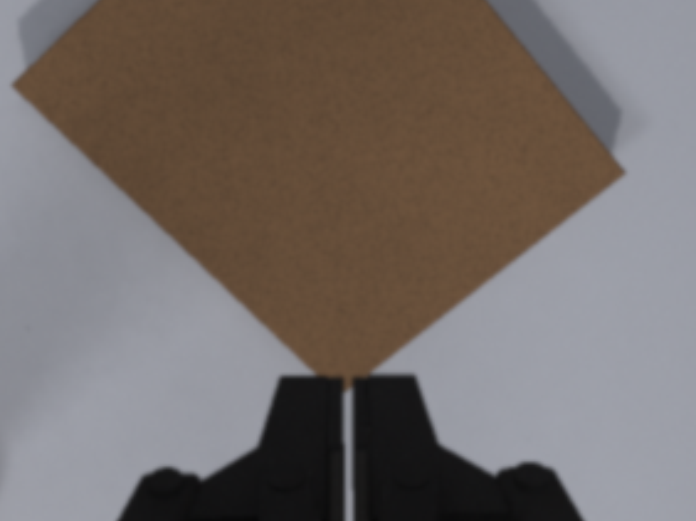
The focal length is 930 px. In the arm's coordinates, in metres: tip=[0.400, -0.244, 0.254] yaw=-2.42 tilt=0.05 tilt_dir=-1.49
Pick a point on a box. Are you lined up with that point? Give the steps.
Box: pixel (322, 104)
Going straight down, the gripper lands at: (328, 97)
Offset right in the picture ≈ -0.002 m
Offset up in the picture ≈ -0.002 m
Picture right, in the arm's axes = (cos(yaw), sin(yaw)) = (cos(-2.42), sin(-2.42)) = (-0.751, -0.661)
Picture up, in the arm's axes = (-sin(yaw), cos(yaw)) = (0.661, -0.751)
Move = offset right × picture right + offset up × picture up = -0.002 × (-0.751, -0.661) + (-0.002) × (0.661, -0.751) = (0.000, 0.003) m
Goal = tip + move = (0.400, -0.244) + (0.000, 0.003) = (0.400, -0.241) m
Length of the move = √(0.000² + 0.003²) = 0.003 m
Lined up (within 0.02 m)? 0.003 < 0.02, so yes
